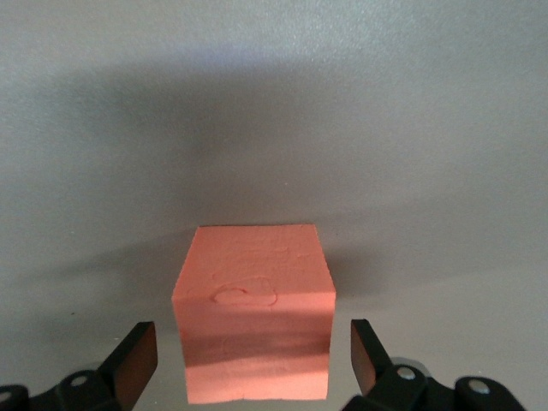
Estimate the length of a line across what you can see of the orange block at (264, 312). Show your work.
Actual size ≈ 6.0 cm
Edges: (175, 315), (333, 310)
Size in the image = √((333 - 175)² + (315 - 310)²) = 158 px
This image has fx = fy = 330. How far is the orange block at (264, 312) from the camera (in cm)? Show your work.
Distance from the camera = focal length · actual size / size in the image = 330 · 6.0 / 158 = 12.5 cm
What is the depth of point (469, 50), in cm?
14.3
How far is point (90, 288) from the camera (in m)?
0.187
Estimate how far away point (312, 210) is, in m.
0.171
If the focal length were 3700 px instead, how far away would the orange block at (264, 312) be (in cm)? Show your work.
Distance from the camera = focal length · actual size / size in the image = 3700 · 6.0 / 158 = 140.5 cm
